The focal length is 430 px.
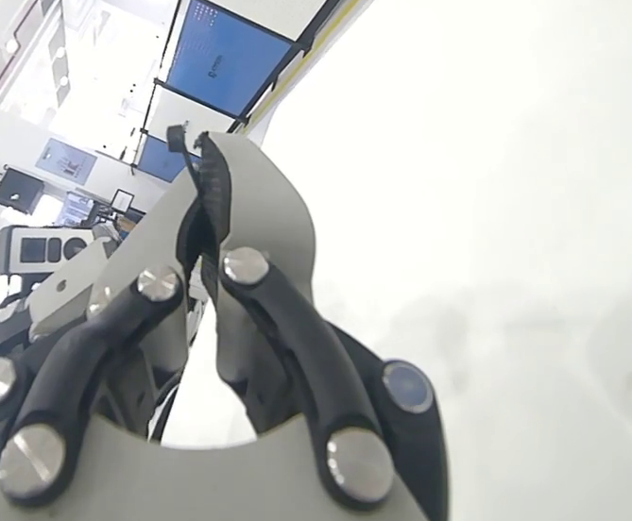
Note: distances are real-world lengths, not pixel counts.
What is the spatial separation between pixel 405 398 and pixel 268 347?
2.5cm

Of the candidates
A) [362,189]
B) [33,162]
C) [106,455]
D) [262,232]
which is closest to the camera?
[106,455]

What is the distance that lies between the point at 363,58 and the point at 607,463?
0.40 meters

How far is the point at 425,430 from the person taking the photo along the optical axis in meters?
0.08

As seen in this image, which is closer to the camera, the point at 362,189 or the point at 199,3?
the point at 362,189

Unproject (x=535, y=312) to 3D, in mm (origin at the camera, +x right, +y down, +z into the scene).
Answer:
(87, 17, 203)

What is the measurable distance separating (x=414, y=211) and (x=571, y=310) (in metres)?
0.12

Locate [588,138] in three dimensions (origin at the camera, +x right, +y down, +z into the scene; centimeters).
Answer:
(11.5, -5.6, 19.9)

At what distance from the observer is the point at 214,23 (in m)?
2.55

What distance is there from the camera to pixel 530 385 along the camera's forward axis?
19.9cm

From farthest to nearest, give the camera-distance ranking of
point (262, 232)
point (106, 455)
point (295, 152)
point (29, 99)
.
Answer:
point (29, 99)
point (295, 152)
point (262, 232)
point (106, 455)

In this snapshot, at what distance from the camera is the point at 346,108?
45.0cm

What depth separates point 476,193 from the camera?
0.25m

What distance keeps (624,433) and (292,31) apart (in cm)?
287.7

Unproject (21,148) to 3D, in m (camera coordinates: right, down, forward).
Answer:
(-2.784, -1.019, 3.418)

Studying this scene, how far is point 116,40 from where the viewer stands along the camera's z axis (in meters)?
4.77

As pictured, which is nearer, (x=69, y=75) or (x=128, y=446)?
(x=128, y=446)

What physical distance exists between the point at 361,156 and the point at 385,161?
0.04 m

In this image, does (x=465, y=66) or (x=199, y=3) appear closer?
(x=465, y=66)

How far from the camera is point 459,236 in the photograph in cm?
25.3

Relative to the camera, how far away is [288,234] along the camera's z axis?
0.10 meters

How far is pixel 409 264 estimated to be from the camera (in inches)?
11.21

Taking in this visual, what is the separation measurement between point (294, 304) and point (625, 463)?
5.22 inches
